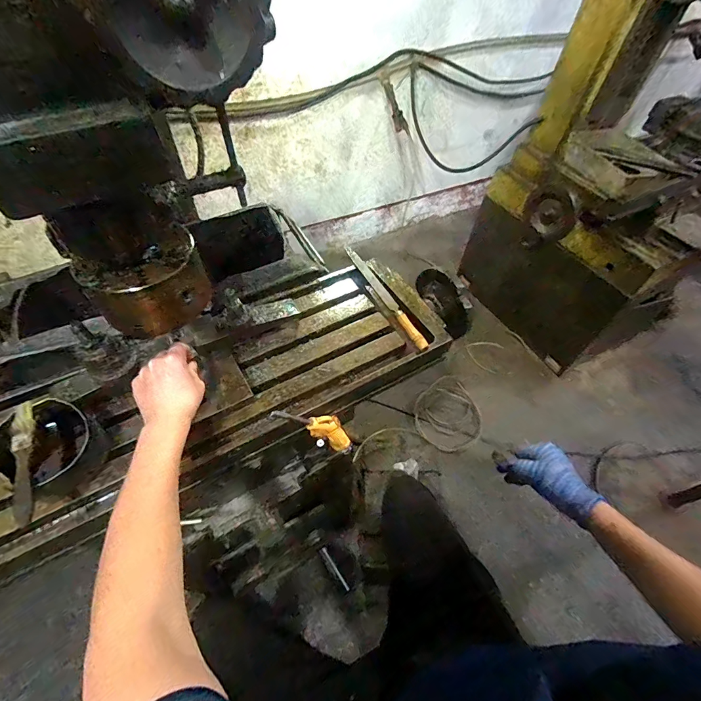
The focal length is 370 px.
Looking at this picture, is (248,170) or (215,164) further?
(248,170)

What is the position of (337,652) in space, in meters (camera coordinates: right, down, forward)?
(-0.021, 0.470, 0.572)

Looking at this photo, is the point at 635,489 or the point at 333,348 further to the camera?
the point at 635,489

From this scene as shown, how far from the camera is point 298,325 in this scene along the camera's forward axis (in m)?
0.626

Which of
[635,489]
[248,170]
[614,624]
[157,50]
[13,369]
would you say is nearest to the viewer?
[157,50]

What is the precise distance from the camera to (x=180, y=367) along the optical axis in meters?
0.443

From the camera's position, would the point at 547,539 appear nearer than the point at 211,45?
No

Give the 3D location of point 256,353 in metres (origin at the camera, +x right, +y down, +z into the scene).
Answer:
(-0.150, 0.005, 0.586)

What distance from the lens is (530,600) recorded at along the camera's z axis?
46.39 inches

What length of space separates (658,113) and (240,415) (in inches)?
59.87

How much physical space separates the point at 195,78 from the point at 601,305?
190.5 cm

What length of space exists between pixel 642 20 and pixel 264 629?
72.68 inches

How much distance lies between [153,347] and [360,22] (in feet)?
5.090

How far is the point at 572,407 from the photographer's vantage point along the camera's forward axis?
1638 millimetres

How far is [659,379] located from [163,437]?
6.931 feet

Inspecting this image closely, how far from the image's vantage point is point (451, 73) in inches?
67.76

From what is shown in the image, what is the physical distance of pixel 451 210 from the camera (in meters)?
2.468

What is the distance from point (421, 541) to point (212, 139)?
1.500m

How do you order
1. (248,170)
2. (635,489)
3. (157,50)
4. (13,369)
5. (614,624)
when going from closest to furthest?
(157,50)
(13,369)
(614,624)
(635,489)
(248,170)

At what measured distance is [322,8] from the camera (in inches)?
52.31

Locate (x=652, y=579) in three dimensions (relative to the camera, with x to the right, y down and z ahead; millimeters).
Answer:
(338, 257, 411)

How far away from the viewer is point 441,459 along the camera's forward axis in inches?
56.70

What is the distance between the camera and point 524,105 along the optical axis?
78.64 inches
